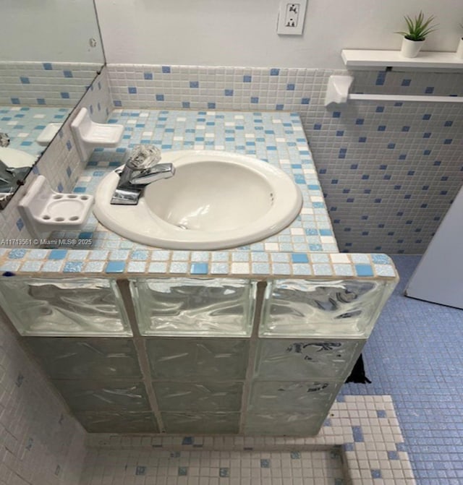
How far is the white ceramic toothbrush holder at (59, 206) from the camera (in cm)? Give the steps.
Opposite edges: (21, 198), (83, 223)
Physical size ≈ 14.6 cm
Apparent size = √((83 − 21)² + (223 − 198)²) = 67 px
Focal length ≈ 370 px
Depth = focal length × physical size / apparent size = 370 × 14.6 / 67 = 80.6 cm
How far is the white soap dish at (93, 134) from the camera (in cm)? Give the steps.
Opposite edges: (71, 122), (118, 144)
Physical size ≈ 14.9 cm
Apparent size = √((118 − 71)² + (144 − 122)²) = 52 px
Depth = focal length × physical size / apparent size = 370 × 14.9 / 52 = 106.0 cm
